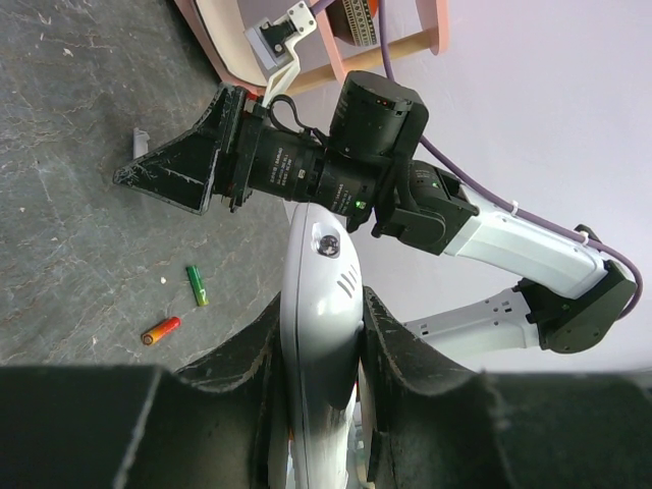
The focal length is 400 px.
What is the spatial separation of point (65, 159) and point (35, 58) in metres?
0.075

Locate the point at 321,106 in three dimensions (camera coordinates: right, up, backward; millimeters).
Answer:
(-22, 285, -819)

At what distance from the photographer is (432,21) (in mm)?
606

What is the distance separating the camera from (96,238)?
0.299 metres

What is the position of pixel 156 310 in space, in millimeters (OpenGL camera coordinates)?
(-152, -56, -344)

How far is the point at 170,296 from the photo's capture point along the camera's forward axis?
14.52 inches

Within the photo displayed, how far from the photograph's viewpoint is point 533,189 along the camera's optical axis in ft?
2.584

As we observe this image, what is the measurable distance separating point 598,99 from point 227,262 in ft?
2.415

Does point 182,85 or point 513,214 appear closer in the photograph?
point 513,214

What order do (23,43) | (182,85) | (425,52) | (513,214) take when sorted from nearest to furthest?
(23,43)
(513,214)
(182,85)
(425,52)

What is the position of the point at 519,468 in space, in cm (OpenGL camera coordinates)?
(1.4, -1.6, -2.9)

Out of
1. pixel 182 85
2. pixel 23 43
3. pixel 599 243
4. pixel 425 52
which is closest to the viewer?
pixel 23 43

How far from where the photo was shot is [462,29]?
76.0 centimetres

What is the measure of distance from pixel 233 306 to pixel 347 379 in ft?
1.350

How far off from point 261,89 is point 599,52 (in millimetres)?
622

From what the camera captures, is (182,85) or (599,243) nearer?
(599,243)

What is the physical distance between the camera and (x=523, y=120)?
2.526 ft

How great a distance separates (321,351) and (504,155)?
0.804 m

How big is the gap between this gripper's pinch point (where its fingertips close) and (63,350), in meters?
0.199

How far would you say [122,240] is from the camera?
1.072ft

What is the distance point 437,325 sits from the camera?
0.508m

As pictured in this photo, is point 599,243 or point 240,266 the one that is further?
point 240,266

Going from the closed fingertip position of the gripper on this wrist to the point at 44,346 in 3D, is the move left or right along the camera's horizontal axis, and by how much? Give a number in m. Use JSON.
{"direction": "left", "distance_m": 0.170}

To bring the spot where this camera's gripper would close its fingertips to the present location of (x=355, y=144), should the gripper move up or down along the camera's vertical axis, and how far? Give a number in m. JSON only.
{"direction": "up", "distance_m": 0.099}

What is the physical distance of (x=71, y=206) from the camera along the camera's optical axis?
284 millimetres

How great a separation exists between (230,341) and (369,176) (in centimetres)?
26.2

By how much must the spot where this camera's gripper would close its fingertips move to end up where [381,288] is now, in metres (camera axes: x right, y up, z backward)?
(0.107, -0.073, -0.703)
